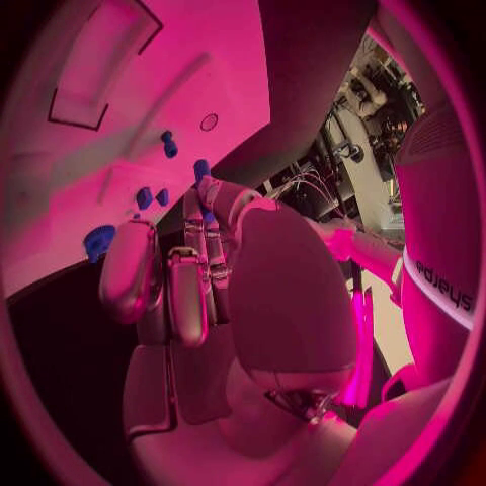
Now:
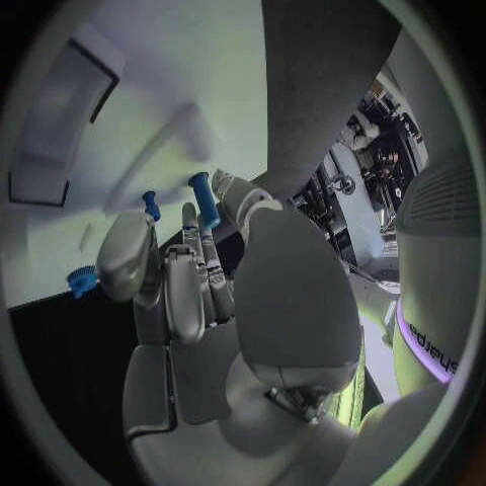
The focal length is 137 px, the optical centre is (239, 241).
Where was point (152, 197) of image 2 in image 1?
[169, 137]
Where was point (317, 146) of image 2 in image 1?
[317, 100]
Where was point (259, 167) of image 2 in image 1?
[263, 117]
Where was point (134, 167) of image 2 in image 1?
[158, 106]
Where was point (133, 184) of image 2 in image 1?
[155, 123]
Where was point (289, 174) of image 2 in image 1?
[292, 130]
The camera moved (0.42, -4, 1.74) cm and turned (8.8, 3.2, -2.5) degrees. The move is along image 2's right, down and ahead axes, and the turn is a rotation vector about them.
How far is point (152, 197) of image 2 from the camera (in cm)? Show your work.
Same point in image 1: (169, 137)
Lens distortion: too large to triangulate
Estimated depth ~ 10.3 cm
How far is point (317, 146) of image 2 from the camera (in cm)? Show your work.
Same point in image 1: (317, 100)
Lens distortion: too large to triangulate
Estimated depth ~ 21.8 cm
